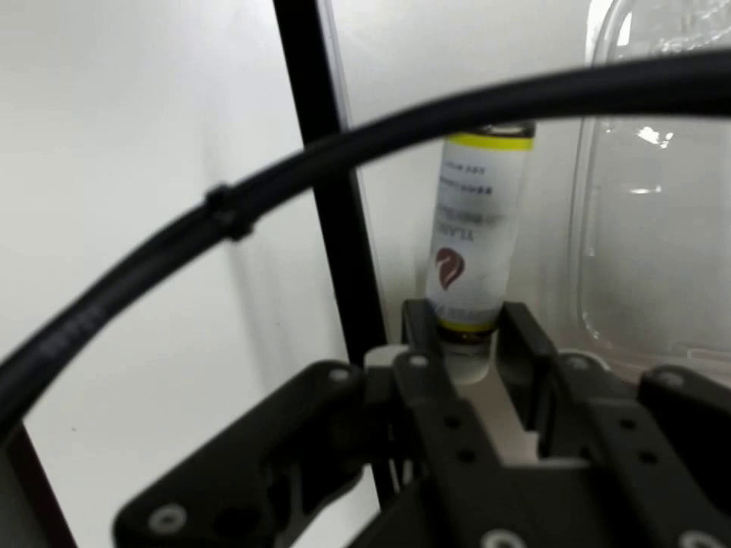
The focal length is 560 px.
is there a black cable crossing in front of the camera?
yes, there is
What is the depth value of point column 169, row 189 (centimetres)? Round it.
22 centimetres
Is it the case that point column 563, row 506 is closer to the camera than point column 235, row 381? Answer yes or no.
yes
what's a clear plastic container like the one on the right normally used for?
holding or storing things
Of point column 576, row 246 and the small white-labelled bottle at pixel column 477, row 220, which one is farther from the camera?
point column 576, row 246
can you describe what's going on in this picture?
a black robotic gripper is reaching toward a small bottle with a white label and yellow bands, which sits around its jaws. a dark cable curves across the view, and a clear plastic container is off to the right. the background is mostly pale, with a black strip running through it.
